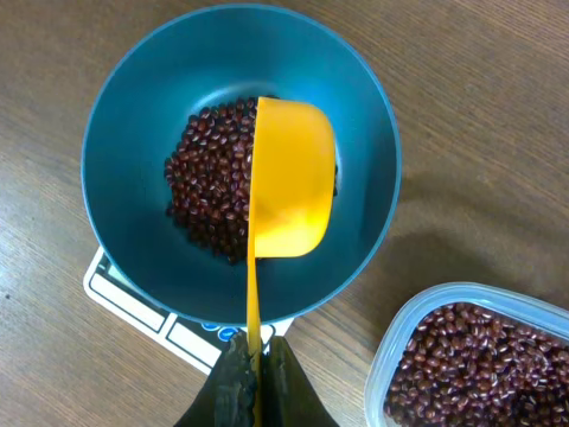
Q1. How far away does the point at <349, 217> sit from the point where this was shot? Roughly is fine.
A1. 24 centimetres.

Q2. Estimate, in the real 3D scene, the distance from the point at <528, 327> to the point at <458, 397>. Roughly is fine.
A2. 6 centimetres.

Q3. Check which of the point at <421, 400> and the point at <23, 169> is farther from the camera.
A3. The point at <23, 169>.

Q4. Which object, the point at <241, 378> or the point at <528, 327>, has more distance to the camera?
A4. The point at <528, 327>.

Q5. please estimate depth for the point at <130, 201>
Roughly is fine.
A5. 23 centimetres.

